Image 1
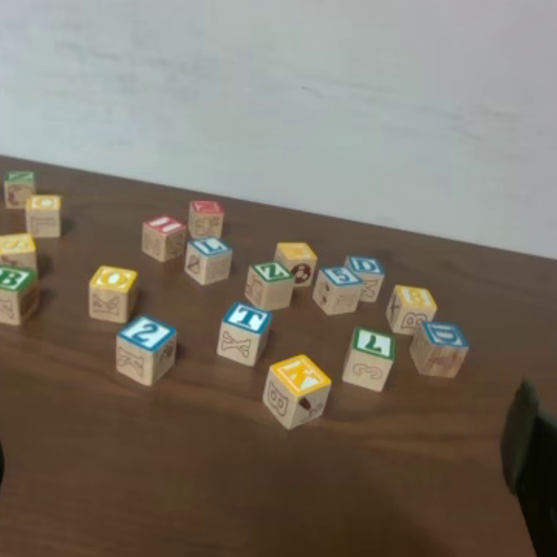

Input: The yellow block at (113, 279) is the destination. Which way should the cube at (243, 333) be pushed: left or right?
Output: left
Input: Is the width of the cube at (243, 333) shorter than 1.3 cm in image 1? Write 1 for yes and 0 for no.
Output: 0
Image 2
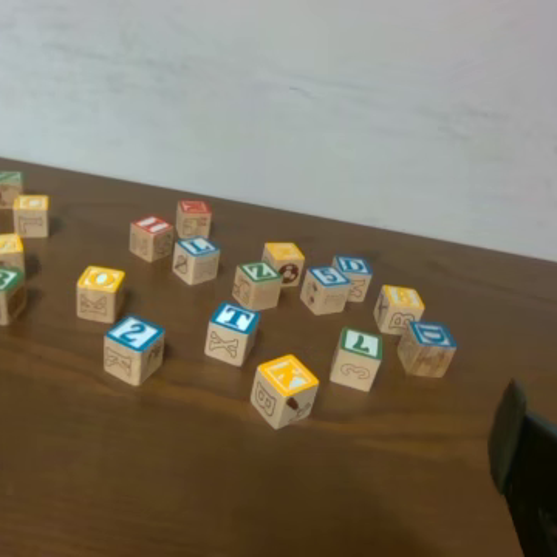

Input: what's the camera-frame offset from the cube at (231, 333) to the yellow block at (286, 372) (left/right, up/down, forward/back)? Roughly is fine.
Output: 4 cm to the right, 2 cm down, 3 cm back
